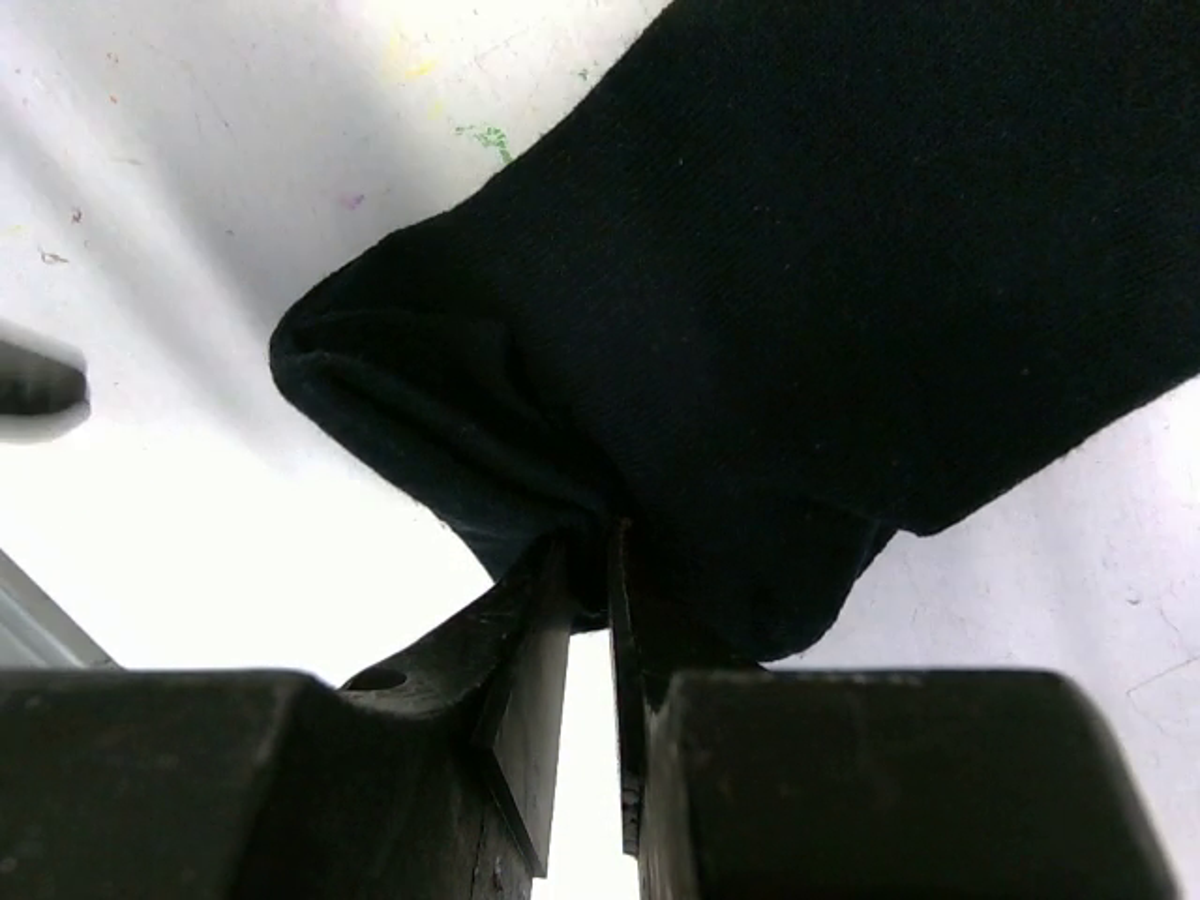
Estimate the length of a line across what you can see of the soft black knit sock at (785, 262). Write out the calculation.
True size: about 8.7 cm
Edge pixels: (634, 47), (963, 515)
Size in the image = sqrt((963 - 634)^2 + (515 - 47)^2) = 572 px
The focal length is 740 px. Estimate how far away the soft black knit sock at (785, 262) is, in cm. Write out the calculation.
Depth = focal length * true size / size in the image = 740 * 8.7 / 572 = 11.3 cm
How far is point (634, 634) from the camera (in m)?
0.089
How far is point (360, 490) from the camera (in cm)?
16.9
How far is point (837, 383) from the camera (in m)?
0.117
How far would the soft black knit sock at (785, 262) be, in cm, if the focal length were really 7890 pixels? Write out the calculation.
Depth = focal length * true size / size in the image = 7890 * 8.7 / 572 = 120.0 cm
